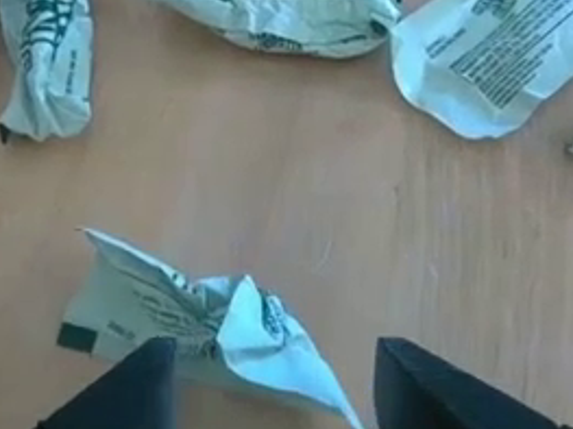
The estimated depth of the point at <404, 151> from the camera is 147 mm.
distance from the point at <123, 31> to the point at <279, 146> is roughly 42 mm
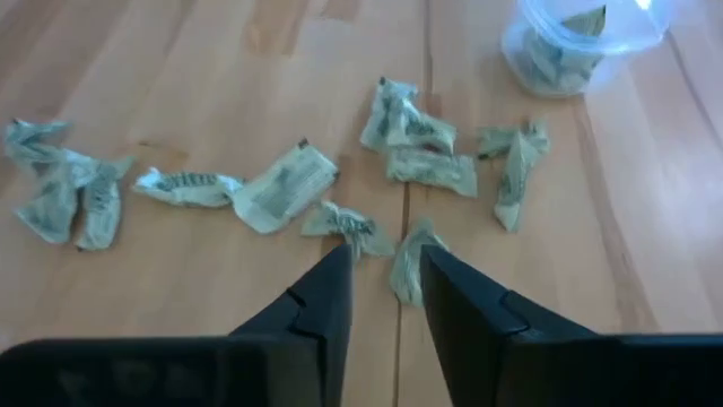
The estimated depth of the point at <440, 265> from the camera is 92 mm.
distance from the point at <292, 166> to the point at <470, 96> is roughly 138 mm
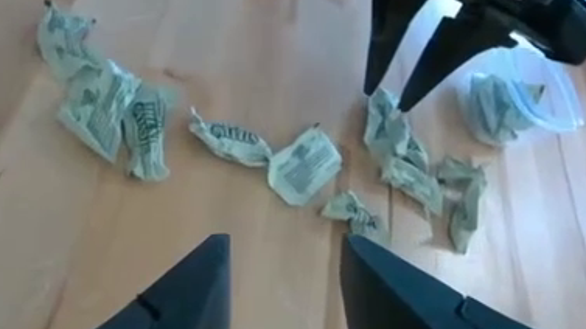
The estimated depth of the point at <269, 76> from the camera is 321 mm.
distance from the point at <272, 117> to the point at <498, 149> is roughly 232 mm
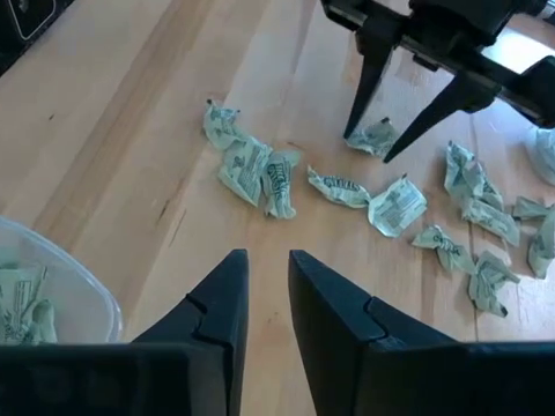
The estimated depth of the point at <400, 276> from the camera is 272 mm.
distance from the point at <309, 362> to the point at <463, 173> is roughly 291 mm
